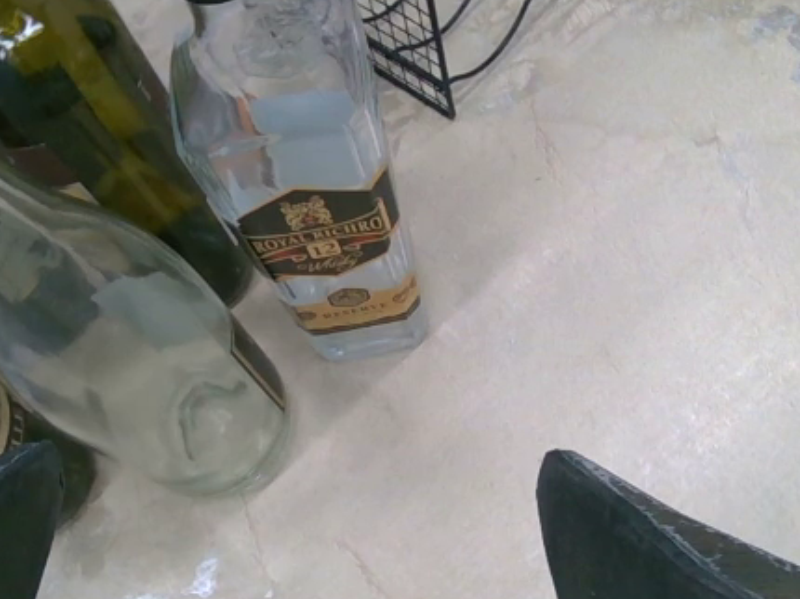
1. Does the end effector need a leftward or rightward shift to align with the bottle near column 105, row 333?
Left.
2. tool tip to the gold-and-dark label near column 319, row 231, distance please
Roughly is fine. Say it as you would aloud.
Seventeen centimetres.
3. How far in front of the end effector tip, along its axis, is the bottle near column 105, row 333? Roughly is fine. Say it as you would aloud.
Ten centimetres.
